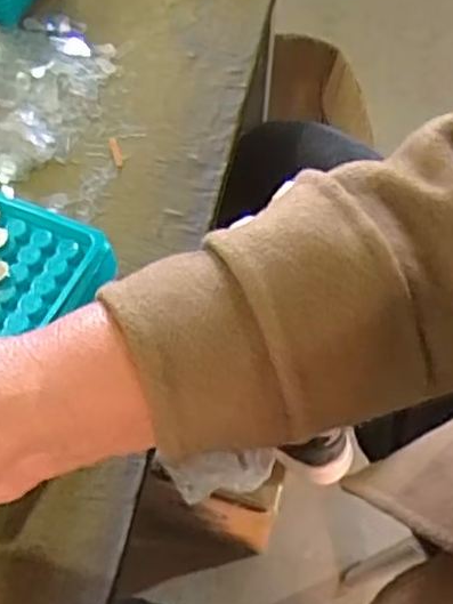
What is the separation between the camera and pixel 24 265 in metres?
0.36

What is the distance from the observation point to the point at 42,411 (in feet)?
0.75

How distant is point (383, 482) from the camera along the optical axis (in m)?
0.43

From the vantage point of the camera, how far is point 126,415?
0.801ft

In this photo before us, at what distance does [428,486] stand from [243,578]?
66.9 cm

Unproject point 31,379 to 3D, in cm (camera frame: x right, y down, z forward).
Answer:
(-5.9, 2.3, 22.6)

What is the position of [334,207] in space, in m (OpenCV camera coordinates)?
(0.039, -0.034, 0.267)

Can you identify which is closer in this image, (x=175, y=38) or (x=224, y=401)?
(x=224, y=401)

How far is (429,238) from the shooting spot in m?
0.27

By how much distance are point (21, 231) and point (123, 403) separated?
16.3 cm

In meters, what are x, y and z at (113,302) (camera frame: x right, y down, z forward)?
(-0.037, 0.000, 0.242)

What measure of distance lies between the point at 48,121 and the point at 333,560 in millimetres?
780

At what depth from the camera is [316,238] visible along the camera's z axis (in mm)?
258

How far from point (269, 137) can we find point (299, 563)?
0.68 metres

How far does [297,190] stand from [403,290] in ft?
0.18

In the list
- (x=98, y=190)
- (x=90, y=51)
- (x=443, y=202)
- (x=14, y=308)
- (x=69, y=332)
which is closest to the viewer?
(x=69, y=332)

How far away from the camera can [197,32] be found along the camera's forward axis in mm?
494

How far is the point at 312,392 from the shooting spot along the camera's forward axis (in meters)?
0.26

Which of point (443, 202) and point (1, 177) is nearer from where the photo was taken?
point (443, 202)

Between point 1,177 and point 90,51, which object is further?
point 90,51

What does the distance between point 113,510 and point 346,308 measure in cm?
15.1

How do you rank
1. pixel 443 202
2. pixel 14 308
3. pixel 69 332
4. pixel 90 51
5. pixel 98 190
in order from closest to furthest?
pixel 69 332
pixel 443 202
pixel 14 308
pixel 98 190
pixel 90 51

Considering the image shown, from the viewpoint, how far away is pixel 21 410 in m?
0.23
